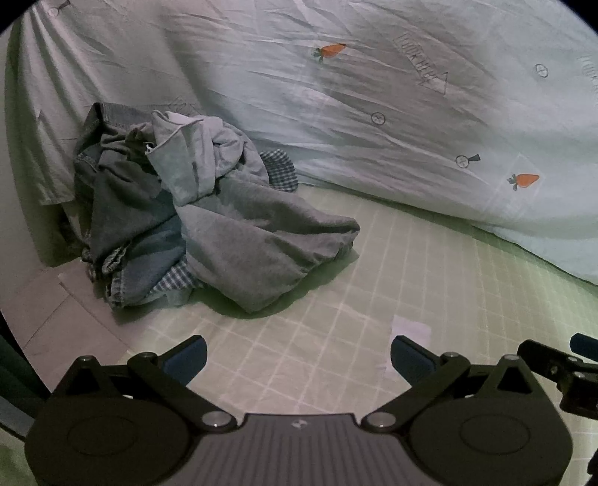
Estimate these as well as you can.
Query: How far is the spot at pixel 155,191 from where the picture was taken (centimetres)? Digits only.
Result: 34
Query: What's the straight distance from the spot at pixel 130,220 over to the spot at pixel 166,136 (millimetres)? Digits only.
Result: 122
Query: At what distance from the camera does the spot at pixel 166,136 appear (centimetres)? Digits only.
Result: 30
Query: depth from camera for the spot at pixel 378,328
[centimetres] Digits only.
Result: 35
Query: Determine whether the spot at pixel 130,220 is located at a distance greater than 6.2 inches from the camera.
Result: yes
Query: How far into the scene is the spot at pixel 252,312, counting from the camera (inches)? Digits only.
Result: 14
